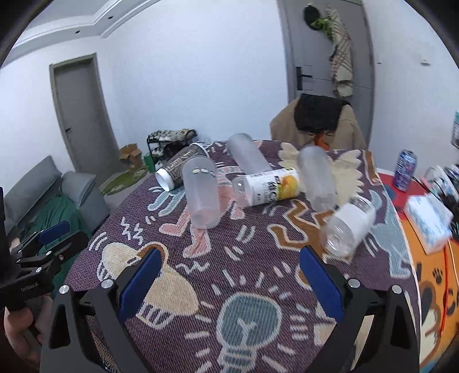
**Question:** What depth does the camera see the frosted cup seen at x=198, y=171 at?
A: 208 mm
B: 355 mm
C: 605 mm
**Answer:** B: 355 mm

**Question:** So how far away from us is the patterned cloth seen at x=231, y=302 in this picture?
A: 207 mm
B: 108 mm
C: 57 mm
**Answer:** A: 207 mm

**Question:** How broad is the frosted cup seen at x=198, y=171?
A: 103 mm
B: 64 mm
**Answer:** B: 64 mm

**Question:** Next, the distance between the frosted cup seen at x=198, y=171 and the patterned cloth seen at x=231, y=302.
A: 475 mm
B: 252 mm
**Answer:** B: 252 mm

